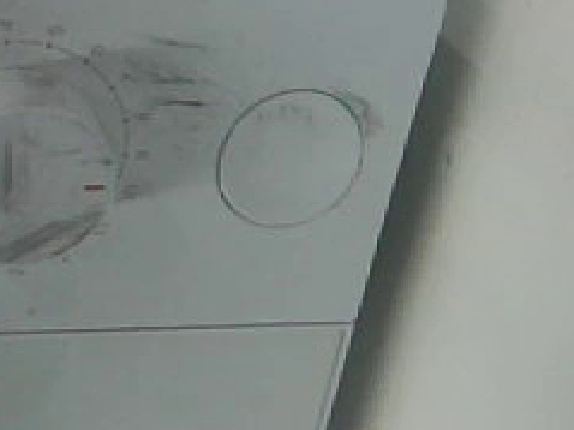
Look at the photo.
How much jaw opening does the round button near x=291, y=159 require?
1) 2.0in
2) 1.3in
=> 2)
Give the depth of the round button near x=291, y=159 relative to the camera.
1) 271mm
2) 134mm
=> 1)
